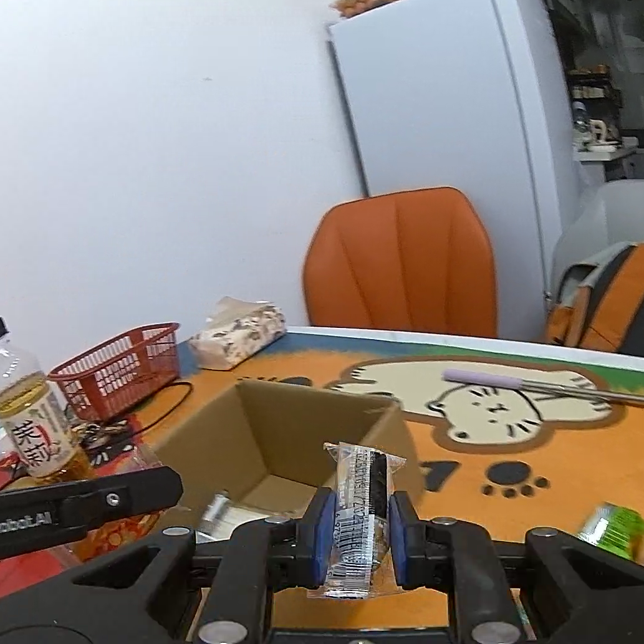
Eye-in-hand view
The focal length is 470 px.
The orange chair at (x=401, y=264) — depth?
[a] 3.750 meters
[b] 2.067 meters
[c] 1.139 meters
[c] 1.139 meters
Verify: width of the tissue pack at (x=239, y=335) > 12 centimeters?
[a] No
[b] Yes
[a] No
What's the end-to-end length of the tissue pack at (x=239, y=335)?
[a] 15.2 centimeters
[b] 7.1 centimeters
[a] 15.2 centimeters
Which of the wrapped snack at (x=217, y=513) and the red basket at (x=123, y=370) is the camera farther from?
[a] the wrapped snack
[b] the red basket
[b] the red basket
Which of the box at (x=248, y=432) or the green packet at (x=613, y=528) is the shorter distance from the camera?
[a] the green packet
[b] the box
[a] the green packet
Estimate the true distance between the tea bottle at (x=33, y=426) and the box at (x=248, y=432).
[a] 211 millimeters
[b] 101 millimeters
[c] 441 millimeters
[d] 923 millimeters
[a] 211 millimeters
